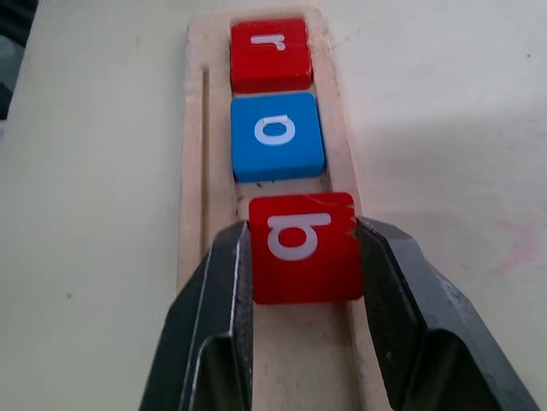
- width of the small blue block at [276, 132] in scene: 3.1 cm
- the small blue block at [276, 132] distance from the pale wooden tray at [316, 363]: 7.5 cm
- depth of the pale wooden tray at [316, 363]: 9.4 cm
